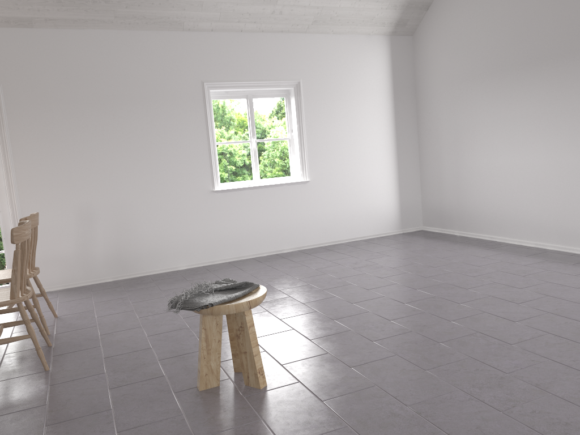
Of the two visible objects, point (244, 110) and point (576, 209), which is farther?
point (244, 110)

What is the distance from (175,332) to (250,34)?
3749 millimetres

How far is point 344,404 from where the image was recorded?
2.34 meters

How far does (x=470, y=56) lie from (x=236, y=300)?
466 centimetres

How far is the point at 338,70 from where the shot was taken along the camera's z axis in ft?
20.8

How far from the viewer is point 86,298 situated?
4.75 m

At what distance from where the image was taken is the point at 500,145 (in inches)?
221

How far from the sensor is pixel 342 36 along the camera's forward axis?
249 inches

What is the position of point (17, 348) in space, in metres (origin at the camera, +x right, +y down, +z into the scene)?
(-1.90, 0.92, 3.51)

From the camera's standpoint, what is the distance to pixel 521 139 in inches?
210

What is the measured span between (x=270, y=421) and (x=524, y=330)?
173cm

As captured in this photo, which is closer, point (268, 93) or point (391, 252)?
point (391, 252)

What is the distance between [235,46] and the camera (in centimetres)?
579

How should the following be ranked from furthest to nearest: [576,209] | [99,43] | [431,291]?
[99,43]
[576,209]
[431,291]

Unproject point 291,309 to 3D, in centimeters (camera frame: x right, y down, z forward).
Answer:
(2, 71, 387)

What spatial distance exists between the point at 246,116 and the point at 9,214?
2805mm

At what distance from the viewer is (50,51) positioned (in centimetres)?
504

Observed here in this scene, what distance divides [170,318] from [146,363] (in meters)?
0.87

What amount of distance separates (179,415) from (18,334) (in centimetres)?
212

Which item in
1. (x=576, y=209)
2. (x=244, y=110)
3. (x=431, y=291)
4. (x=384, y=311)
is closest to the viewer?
(x=384, y=311)

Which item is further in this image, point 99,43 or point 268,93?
point 268,93

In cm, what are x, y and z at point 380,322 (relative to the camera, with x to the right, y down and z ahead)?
(61, 71, 341)

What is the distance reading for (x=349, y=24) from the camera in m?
6.21
